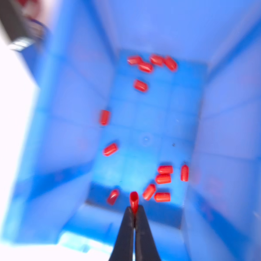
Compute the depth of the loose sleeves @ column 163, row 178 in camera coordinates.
18.5 centimeters
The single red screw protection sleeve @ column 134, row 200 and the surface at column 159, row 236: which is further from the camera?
the surface at column 159, row 236
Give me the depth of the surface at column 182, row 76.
20.0 centimeters
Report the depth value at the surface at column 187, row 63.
20.1 centimeters
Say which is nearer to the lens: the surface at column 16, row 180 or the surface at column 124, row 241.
the surface at column 124, row 241
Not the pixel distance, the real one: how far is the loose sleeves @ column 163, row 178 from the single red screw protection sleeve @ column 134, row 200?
9.7 centimeters
